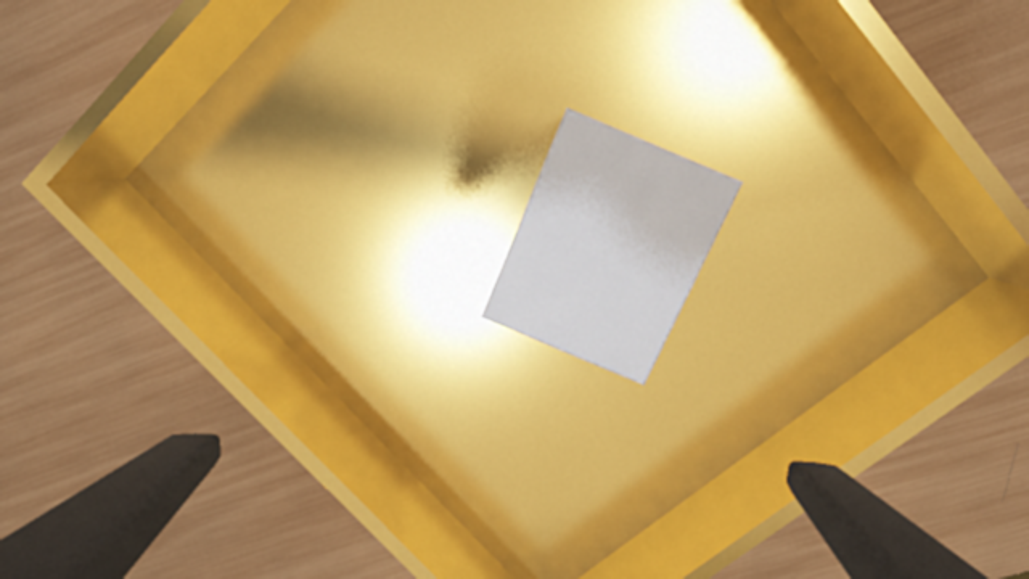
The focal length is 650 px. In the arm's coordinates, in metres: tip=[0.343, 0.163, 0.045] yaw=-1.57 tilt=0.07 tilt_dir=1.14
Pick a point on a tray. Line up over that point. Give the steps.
Tray: at (404, 201)
Going straight down, the gripper lands at: (530, 311)
Offset right in the picture ≈ -0.052 m
Offset up in the picture ≈ 0.027 m
Picture right, in the arm's axes = (cos(yaw), sin(yaw)) = (cos(-1.57), sin(-1.57)) = (0.001, -1.000)
Picture up, in the arm's axes = (-sin(yaw), cos(yaw)) = (1.000, 0.001)
Move = offset right * picture right + offset up * picture up = -0.052 * (0.001, -1.000) + 0.027 * (1.000, 0.001) = (0.027, 0.052) m
New position = tip + move = (0.343, 0.163) + (0.027, 0.052) = (0.370, 0.215) m
Distance to move = sqrt(0.027^2 + 0.052^2) = 0.059 m
Lined up before moving (within 0.02 m)? 0.059 >= 0.02, so no
